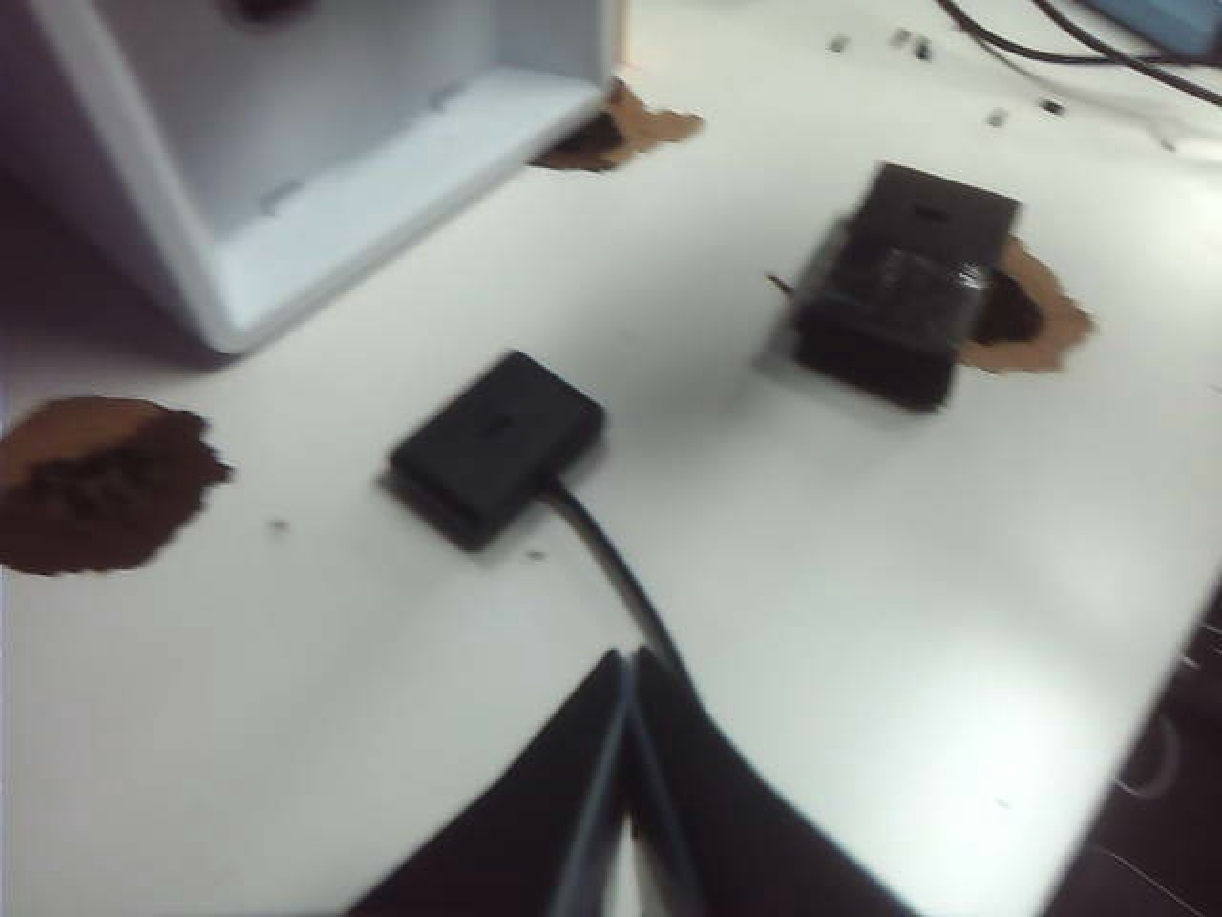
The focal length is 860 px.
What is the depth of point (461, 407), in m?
0.35
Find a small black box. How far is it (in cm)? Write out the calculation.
Pixel: (482, 459)
Edges: (422, 514), (562, 381)
Size in pixels = √((562 - 422)² + (514 - 381)²) = 193 px
True size ≈ 7.7 cm
Distance = focal length × true size / size in pixels = 860 × 7.7 / 193 = 34.3 cm
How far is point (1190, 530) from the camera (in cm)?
34.2
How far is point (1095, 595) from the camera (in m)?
0.33
